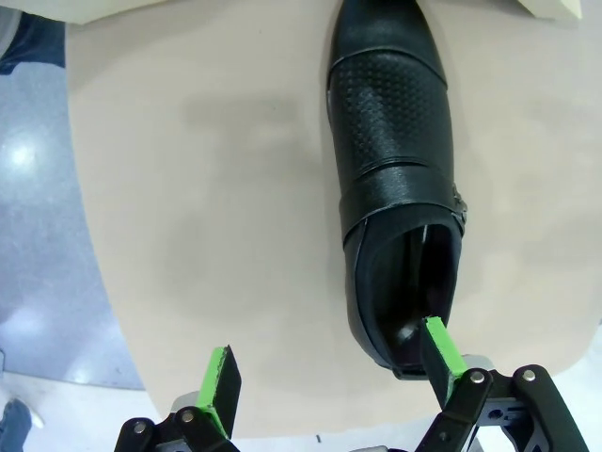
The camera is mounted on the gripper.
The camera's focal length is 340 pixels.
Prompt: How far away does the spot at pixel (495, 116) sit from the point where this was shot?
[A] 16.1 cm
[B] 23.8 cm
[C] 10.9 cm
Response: [B] 23.8 cm

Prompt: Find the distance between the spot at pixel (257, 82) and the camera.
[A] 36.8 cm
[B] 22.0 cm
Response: [B] 22.0 cm

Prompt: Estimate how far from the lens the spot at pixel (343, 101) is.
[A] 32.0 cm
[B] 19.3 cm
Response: [B] 19.3 cm

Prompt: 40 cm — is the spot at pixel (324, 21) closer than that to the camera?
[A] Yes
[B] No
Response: [A] Yes

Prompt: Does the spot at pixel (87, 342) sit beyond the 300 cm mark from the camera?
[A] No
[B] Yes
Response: [A] No

